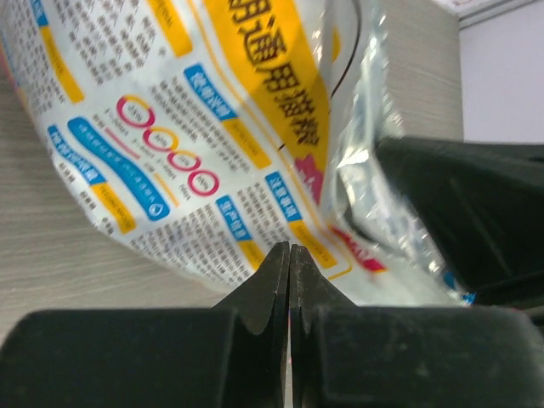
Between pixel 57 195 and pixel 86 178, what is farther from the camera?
pixel 57 195

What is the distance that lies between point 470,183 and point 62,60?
18.9 centimetres

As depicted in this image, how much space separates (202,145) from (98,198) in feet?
0.24

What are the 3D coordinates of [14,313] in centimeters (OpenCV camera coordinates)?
(-18.5, 7.9, 27.4)

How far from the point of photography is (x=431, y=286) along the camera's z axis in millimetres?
184

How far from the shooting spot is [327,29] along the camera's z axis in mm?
144

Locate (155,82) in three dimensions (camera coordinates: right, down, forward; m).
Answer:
(-0.051, -0.054, 0.166)

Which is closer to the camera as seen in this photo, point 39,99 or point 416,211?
point 416,211

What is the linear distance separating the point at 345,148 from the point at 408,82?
0.53m

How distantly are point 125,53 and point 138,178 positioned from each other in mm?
72

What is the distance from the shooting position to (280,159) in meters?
0.19

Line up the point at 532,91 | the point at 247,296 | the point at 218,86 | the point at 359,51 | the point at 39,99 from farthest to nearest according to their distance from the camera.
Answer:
the point at 532,91 → the point at 39,99 → the point at 218,86 → the point at 359,51 → the point at 247,296

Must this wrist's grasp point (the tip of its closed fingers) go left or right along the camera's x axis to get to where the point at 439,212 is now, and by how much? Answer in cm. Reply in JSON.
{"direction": "right", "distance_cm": 7.2}

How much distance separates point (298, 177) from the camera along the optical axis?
0.642 feet

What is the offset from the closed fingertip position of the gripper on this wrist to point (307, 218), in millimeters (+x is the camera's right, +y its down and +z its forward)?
(14, -10, 60)

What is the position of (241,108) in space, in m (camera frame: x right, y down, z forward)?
(-0.014, -0.044, 0.171)

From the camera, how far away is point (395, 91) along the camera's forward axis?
1.938ft

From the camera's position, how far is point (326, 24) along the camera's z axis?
0.470 ft

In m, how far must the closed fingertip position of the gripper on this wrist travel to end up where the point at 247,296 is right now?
0.06

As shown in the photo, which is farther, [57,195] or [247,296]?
[57,195]

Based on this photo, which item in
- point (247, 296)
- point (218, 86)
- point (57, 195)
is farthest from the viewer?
point (57, 195)

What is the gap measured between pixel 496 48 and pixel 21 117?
2.767 feet

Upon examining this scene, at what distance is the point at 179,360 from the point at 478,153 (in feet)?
0.51

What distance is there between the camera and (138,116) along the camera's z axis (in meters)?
0.18

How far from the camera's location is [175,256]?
0.22 meters

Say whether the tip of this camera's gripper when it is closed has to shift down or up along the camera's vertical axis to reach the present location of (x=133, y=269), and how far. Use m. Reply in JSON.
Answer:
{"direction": "down", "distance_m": 0.039}

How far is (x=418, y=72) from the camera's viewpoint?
64.1cm
